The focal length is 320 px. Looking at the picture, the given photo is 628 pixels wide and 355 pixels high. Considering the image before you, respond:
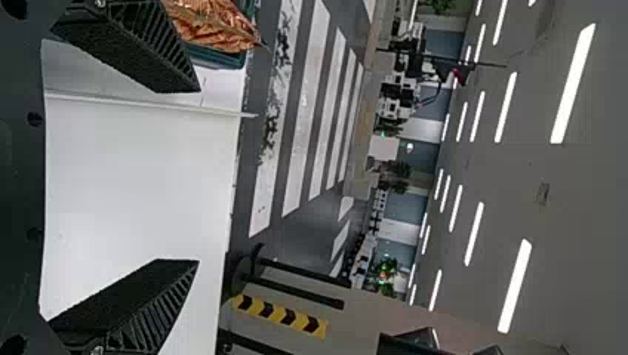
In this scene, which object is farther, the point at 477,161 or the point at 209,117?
the point at 477,161

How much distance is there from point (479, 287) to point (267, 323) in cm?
402.9

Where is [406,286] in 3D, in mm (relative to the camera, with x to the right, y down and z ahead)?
(3840, 4597, 13317)

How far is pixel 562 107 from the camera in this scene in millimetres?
3560

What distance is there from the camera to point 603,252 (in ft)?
8.093

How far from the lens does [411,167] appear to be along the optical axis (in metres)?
14.933

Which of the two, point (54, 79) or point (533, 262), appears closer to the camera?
point (54, 79)

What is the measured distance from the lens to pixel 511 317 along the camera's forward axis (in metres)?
3.759

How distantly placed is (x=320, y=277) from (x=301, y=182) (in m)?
1.295

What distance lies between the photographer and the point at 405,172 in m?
14.850

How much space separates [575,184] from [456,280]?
4157 mm

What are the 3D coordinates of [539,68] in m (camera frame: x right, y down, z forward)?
(3.217, -1.534, 4.536)

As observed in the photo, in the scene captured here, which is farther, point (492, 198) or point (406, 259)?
point (406, 259)

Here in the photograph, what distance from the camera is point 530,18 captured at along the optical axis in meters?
5.400

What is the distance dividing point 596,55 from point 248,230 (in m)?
3.741

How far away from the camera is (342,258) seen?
9203mm

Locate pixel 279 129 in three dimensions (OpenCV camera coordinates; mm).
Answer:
(-312, -417, 2872)

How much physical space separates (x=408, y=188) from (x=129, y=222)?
50.337 ft

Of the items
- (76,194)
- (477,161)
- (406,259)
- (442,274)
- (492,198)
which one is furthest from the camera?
(406,259)

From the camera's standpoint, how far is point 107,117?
394 mm

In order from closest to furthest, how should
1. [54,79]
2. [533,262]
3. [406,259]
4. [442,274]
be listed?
1. [54,79]
2. [533,262]
3. [442,274]
4. [406,259]

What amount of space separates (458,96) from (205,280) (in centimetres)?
1296.0

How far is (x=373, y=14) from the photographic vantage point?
614.6 cm
